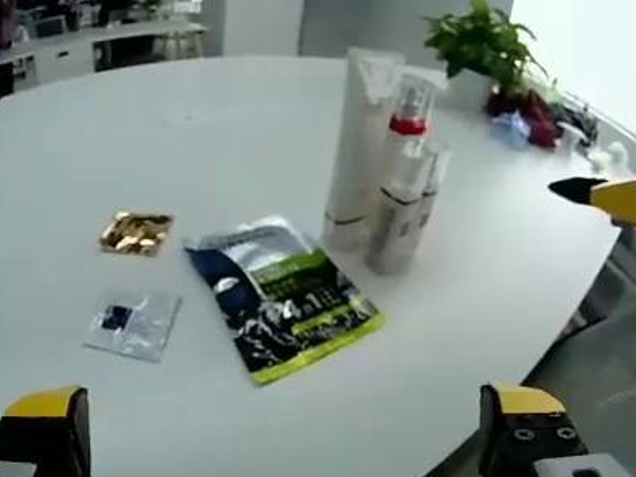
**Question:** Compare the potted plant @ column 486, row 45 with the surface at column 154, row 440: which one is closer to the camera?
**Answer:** surface at column 154, row 440

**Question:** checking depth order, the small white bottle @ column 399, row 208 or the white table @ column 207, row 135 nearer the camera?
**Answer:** small white bottle

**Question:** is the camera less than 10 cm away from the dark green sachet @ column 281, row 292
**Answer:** no

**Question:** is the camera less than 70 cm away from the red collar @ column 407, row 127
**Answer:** yes

